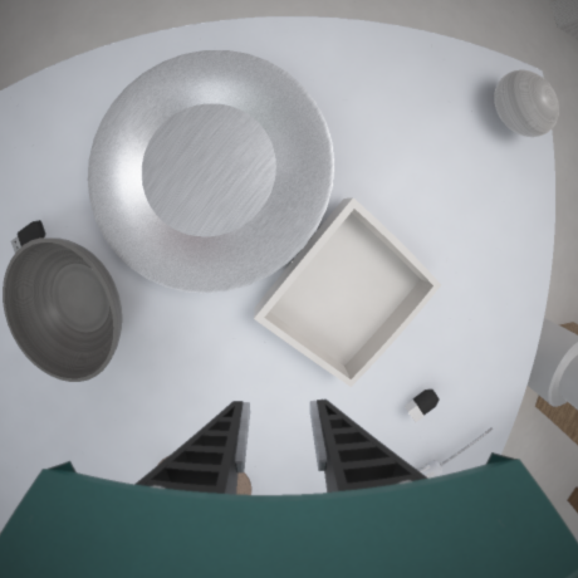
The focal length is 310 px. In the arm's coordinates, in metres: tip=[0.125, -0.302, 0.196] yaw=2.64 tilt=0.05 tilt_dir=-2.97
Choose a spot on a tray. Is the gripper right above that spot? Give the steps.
Tray: pixel (347, 293)
Going straight down, the gripper lands at: (269, 287)
Offset right in the picture ~ 0.055 m
Offset up in the picture ~ -0.005 m
Picture right, in the arm's axes = (cos(yaw), sin(yaw)) = (cos(2.64), sin(2.64)) = (-0.877, 0.481)
Picture up, in the arm's axes = (-sin(yaw), cos(yaw)) = (-0.481, -0.877)
Move = offset right * picture right + offset up * picture up = 0.055 * (-0.877, 0.481) + (-0.005) * (-0.481, -0.877) = (-0.046, 0.031) m
Goal = tip + move = (0.125, -0.302) + (-0.046, 0.031) = (0.079, -0.271) m
Length of the move = sqrt((-0.046)**2 + 0.031**2) = 0.055 m
Lined up (within 0.02 m)? 0.055 >= 0.02, so no
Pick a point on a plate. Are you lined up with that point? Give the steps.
Plate: pixel (210, 171)
Going straight down, the gripper lands at: (269, 287)
Offset right in the picture ~ -0.038 m
Offset up in the picture ~ 0.082 m
Picture right, in the arm's axes = (cos(yaw), sin(yaw)) = (cos(2.64), sin(2.64)) = (-0.877, 0.481)
Picture up, in the arm's axes = (-sin(yaw), cos(yaw)) = (-0.481, -0.877)
Move = offset right * picture right + offset up * picture up = -0.038 * (-0.877, 0.481) + 0.082 * (-0.481, -0.877) = (-0.006, -0.090) m
Goal = tip + move = (0.125, -0.302) + (-0.006, -0.090) = (0.119, -0.392) m
Length of the move = sqrt((-0.006)**2 + (-0.090)**2) = 0.090 m
Lined up (within 0.02 m)? 0.090 >= 0.02, so no
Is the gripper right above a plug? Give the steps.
Plug: pixel (422, 403)
Going straight down, the gripper lands at: (269, 287)
Offset right in the picture ~ 0.130 m
Offset up in the picture ~ -0.103 m
Picture right, in the arm's axes = (cos(yaw), sin(yaw)) = (cos(2.64), sin(2.64)) = (-0.877, 0.481)
Picture up, in the arm's axes = (-sin(yaw), cos(yaw)) = (-0.481, -0.877)
Move = offset right * picture right + offset up * picture up = 0.130 * (-0.877, 0.481) + (-0.103) * (-0.481, -0.877) = (-0.064, 0.153) m
Goal = tip + move = (0.125, -0.302) + (-0.064, 0.153) = (0.061, -0.149) m
Length of the move = sqrt((-0.064)**2 + 0.153**2) = 0.166 m
Lined up (within 0.02 m)? 0.166 >= 0.02, so no
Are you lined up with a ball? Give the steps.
Ball: pixel (527, 103)
Going straight down, the gripper lands at: (269, 287)
Offset right in the picture ~ 0.185 m
Offset up in the picture ~ 0.146 m
Picture right, in the arm's axes = (cos(yaw), sin(yaw)) = (cos(2.64), sin(2.64)) = (-0.877, 0.481)
Picture up, in the arm's axes = (-sin(yaw), cos(yaw)) = (-0.481, -0.877)
Move = offset right * picture right + offset up * picture up = 0.185 * (-0.877, 0.481) + 0.146 * (-0.481, -0.877) = (-0.232, -0.039) m
Goal = tip + move = (0.125, -0.302) + (-0.232, -0.039) = (-0.107, -0.341) m
Length of the move = sqrt((-0.232)**2 + (-0.039)**2) = 0.235 m
Lined up (within 0.02 m)? 0.235 >= 0.02, so no
